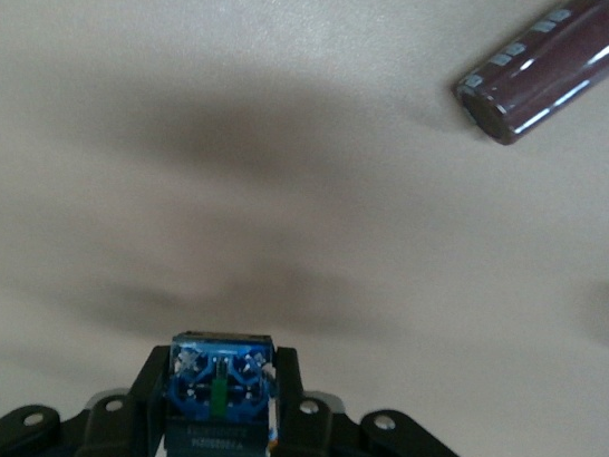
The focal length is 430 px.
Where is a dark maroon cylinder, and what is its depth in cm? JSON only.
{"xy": [535, 64], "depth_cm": 14.3}
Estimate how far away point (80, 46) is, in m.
0.17
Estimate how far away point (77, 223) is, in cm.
19.6
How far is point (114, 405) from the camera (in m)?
0.12
